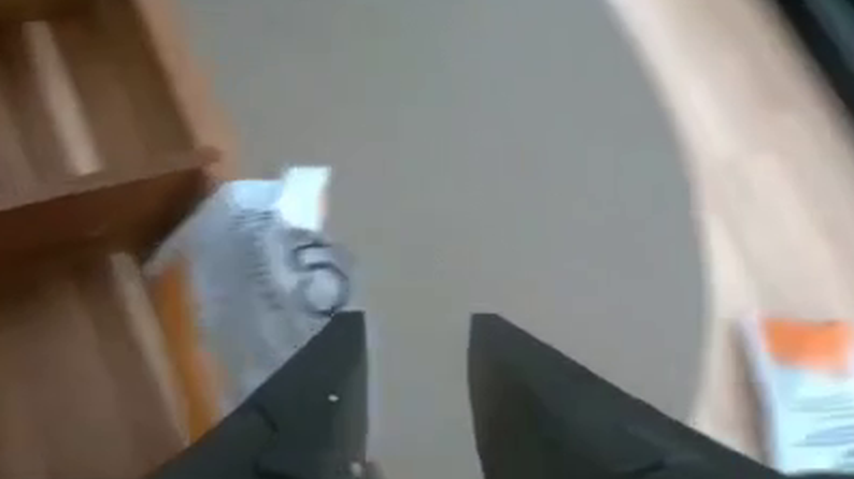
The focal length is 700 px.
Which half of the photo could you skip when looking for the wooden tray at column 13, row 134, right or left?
right
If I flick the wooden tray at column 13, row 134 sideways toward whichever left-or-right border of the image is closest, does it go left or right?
left
